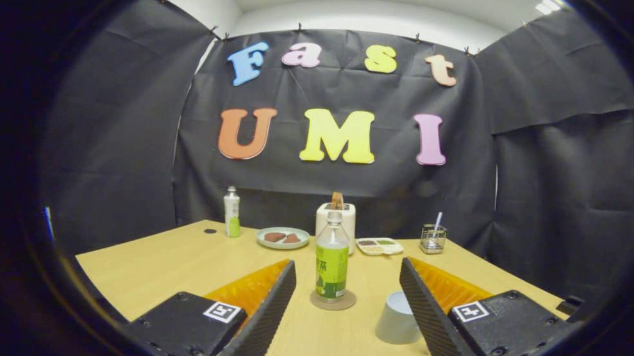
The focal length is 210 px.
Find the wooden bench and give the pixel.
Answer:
[146, 271]

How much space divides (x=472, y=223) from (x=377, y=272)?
71.9 centimetres

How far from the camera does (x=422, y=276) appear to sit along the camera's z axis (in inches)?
3.96

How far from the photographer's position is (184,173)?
96.1 cm

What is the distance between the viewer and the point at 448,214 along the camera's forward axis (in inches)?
33.45

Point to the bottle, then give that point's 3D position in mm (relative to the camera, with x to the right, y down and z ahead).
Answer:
(331, 261), at (22, 171, 339)

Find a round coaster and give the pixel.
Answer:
[333,300]

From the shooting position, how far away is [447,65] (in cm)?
87.0

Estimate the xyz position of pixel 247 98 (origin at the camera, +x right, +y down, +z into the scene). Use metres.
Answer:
(-0.397, -0.492, 1.011)

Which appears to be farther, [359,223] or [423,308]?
[359,223]

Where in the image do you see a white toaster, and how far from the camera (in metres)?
(349,218), 0.632 metres

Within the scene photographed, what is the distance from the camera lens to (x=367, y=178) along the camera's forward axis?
918 mm

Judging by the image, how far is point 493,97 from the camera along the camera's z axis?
0.75 m

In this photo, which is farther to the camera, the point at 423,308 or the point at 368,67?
the point at 368,67

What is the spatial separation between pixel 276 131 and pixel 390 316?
37.92 inches

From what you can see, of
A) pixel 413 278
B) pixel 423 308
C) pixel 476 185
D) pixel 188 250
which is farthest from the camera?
pixel 476 185

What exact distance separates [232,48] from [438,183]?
1.58 metres

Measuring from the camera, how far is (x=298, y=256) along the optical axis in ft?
1.96

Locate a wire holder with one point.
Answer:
(433,239)

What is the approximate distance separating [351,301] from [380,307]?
60 mm

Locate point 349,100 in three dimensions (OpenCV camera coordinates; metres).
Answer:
(0.154, -0.450, 0.962)

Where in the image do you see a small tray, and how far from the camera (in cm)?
[379,246], 65.8 cm

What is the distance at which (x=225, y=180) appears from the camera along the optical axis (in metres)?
0.96
